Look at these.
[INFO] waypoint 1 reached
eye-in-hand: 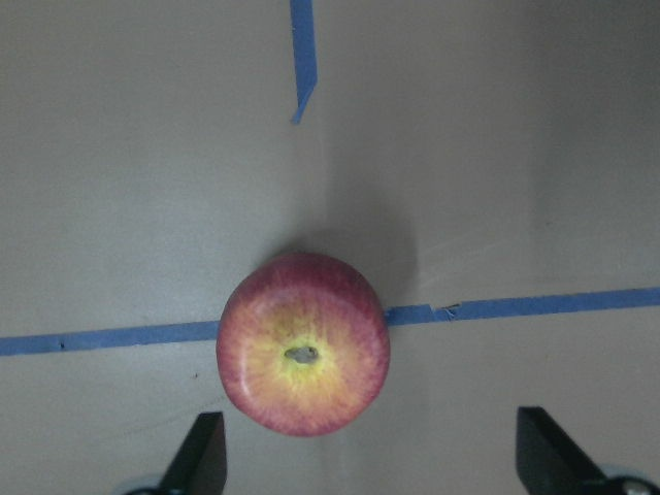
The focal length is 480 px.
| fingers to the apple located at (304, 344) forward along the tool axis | 2.5 cm |
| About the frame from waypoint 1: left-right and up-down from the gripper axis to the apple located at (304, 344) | left by 2.2 cm, up by 1.8 cm |
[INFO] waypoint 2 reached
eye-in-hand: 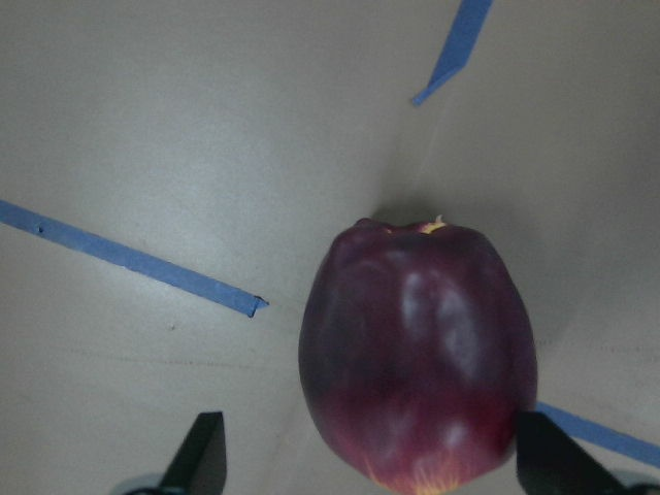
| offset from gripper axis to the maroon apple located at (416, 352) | right by 1.2 cm, up by 3.1 cm |
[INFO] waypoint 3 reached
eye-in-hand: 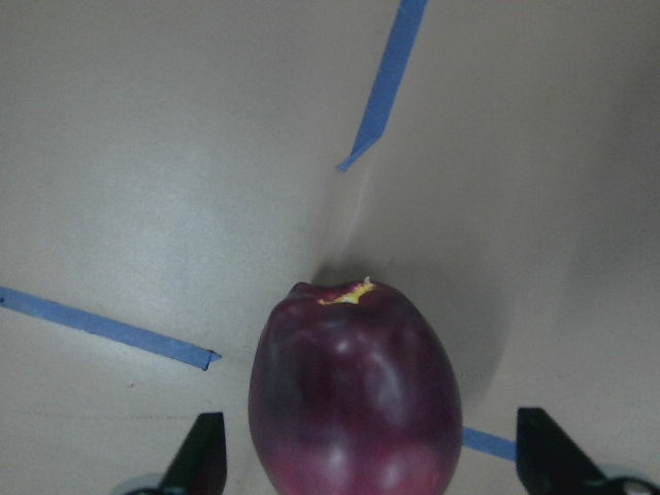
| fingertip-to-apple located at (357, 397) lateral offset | left by 0.4 cm |
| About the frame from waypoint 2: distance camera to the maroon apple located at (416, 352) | 13.5 cm |
